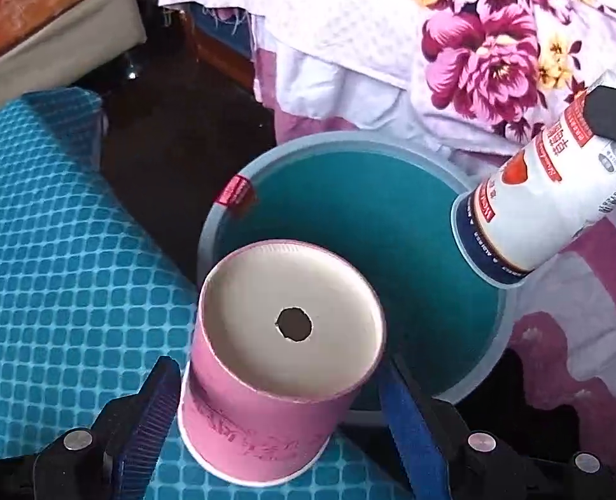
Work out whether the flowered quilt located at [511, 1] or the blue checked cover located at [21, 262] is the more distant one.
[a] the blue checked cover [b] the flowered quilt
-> [b]
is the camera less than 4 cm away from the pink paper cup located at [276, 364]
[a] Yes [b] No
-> [b]
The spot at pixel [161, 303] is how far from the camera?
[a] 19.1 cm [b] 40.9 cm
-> [a]
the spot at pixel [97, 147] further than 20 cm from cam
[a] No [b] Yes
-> [b]
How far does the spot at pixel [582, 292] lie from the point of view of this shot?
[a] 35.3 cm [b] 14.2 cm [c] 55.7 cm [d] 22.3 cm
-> [a]
